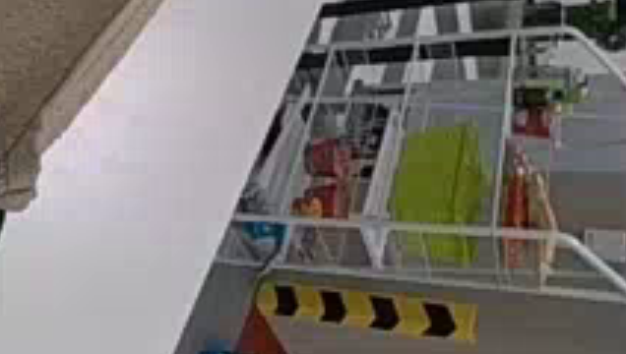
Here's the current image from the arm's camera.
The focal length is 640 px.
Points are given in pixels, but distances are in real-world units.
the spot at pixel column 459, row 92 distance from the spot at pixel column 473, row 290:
0.67 metres.
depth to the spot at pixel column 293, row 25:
0.76 metres.
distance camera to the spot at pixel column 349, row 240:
2.28 metres.
